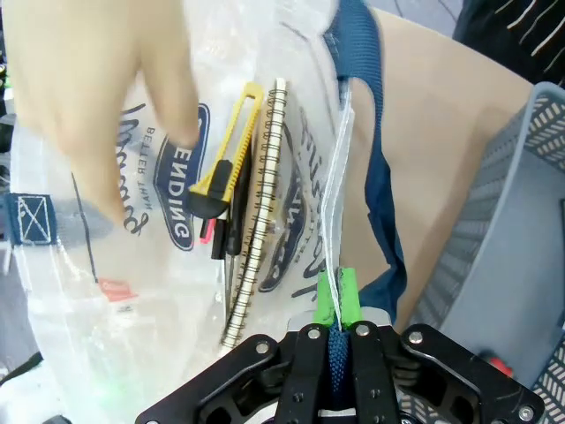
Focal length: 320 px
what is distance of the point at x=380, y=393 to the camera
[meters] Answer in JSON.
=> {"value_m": 0.071}
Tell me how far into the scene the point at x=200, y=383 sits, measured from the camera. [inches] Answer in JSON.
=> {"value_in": 3.2}
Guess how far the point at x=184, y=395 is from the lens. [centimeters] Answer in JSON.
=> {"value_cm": 7.8}
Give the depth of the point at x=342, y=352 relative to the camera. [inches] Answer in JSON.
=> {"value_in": 4.0}
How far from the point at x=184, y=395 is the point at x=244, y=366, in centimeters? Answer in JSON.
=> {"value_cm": 2.0}
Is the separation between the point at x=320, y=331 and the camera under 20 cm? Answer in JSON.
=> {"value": true}
